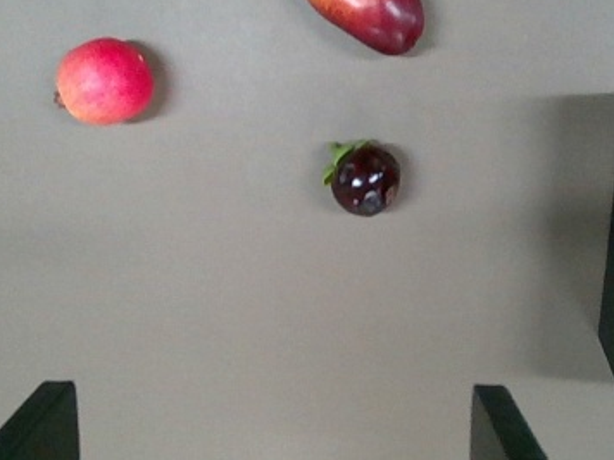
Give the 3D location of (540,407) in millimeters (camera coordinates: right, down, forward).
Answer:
(211, 159, 617)

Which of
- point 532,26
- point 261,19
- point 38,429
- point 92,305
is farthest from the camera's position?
point 92,305

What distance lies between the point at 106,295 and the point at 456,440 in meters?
0.360

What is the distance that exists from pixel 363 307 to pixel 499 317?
12.2cm

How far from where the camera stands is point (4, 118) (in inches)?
25.13

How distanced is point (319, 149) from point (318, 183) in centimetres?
3.1

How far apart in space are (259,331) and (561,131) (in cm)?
32.7

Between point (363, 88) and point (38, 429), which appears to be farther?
point (363, 88)

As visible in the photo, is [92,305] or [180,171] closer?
[180,171]

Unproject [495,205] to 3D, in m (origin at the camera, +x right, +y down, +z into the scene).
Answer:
(0.164, -0.022, 0.580)

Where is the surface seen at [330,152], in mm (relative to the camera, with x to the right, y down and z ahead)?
(21, -70, 593)

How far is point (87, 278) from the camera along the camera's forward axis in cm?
66.3

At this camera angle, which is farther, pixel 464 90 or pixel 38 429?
pixel 464 90

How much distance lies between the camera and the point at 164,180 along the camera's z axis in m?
0.625

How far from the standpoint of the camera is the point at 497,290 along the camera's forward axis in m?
0.598

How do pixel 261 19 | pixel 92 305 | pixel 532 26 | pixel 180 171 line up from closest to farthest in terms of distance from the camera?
pixel 532 26 < pixel 261 19 < pixel 180 171 < pixel 92 305

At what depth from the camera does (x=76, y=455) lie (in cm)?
15.8

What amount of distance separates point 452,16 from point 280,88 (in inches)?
6.35

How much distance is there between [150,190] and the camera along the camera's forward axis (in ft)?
2.068

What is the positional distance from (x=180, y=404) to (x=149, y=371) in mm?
44

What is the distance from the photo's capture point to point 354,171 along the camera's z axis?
545 millimetres

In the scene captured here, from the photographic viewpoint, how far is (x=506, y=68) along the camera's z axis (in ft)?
1.806

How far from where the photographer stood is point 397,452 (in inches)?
25.61
